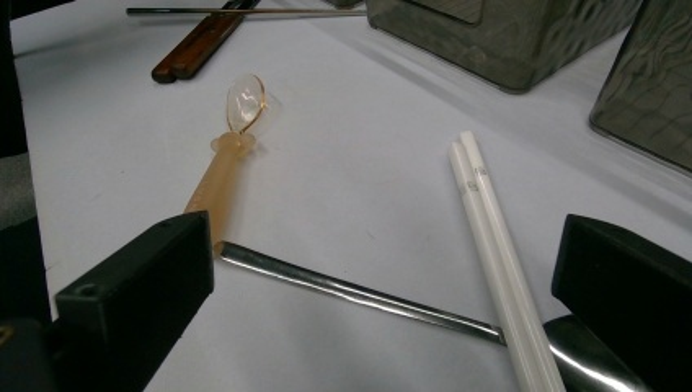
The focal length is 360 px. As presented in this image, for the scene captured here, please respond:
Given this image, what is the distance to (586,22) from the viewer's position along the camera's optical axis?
0.203 m

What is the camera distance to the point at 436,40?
23.7 cm

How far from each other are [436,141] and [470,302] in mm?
93

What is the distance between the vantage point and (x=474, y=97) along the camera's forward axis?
0.703 feet

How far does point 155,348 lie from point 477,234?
12.3cm

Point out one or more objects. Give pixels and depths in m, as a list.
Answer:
- amber plastic spoon (232, 138): 0.204 m
- metal spoon handle (343, 289): 0.145 m

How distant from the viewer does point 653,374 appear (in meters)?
0.066

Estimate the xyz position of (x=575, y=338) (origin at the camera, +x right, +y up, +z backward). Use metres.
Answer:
(0.078, -0.048, -0.119)

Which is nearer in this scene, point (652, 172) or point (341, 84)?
point (652, 172)

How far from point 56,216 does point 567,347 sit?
0.253m

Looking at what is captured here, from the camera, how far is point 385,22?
271 millimetres

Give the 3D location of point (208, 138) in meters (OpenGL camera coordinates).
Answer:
(-0.087, 0.037, -0.225)

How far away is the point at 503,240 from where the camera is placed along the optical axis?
141mm

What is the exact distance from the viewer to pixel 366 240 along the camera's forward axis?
0.524ft

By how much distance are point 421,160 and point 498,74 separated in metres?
0.079

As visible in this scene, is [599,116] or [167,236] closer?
[167,236]

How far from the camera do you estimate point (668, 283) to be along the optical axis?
63mm

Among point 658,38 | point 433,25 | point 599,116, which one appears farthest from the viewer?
point 433,25
